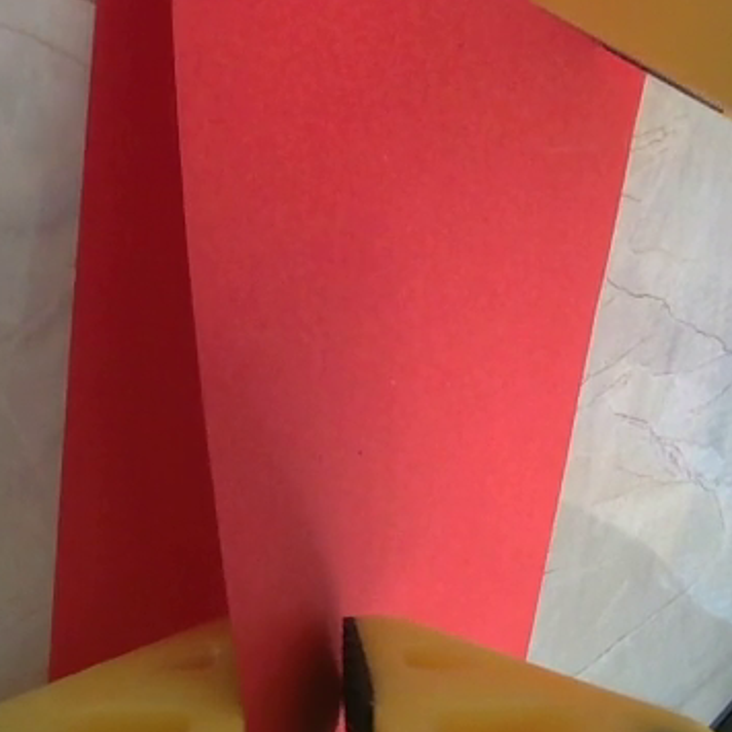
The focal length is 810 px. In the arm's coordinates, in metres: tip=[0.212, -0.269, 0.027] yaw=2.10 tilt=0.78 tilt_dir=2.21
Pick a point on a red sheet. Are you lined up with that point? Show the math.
Red sheet: at (404, 142)
Where the gripper would land if lowered vertically: (309, 655)
Gap right in the picture ≈ 0.023 m
Gap up in the picture ≈ 0.055 m
Picture right, in the arm's axes = (cos(yaw), sin(yaw)) = (cos(2.10), sin(2.10)) = (-0.505, 0.863)
Picture up, in the arm's axes = (-sin(yaw), cos(yaw)) = (-0.863, -0.505)
Move = gap right × picture right + gap up × picture up = 0.023 × (-0.505, 0.863) + 0.055 × (-0.863, -0.505) = (-0.059, -0.008) m
Goal = tip + move = (0.212, -0.269) + (-0.059, -0.008) = (0.153, -0.277) m
Distance to move = √((-0.059)² + (-0.008)²) = 0.060 m
Lined up (within 0.02 m)? 0.060 ≥ 0.02, so no
